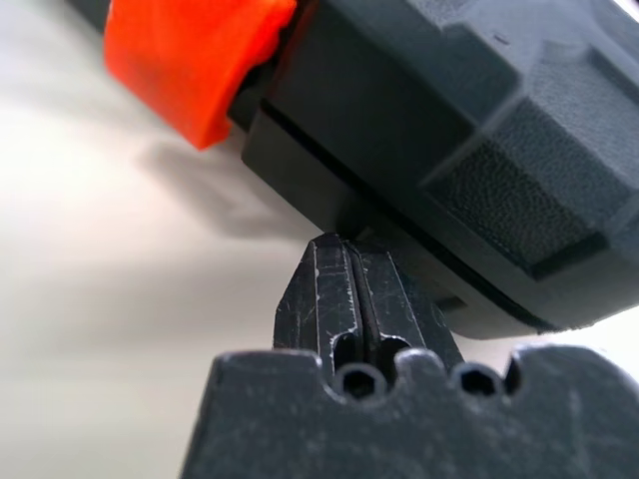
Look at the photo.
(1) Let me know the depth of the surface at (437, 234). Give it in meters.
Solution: 0.080
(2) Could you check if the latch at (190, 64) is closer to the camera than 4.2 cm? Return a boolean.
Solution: false
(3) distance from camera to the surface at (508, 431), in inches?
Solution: 1.7
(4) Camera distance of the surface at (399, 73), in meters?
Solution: 0.063
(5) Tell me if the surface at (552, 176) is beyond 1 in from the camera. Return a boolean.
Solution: true
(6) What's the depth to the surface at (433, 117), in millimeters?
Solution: 65
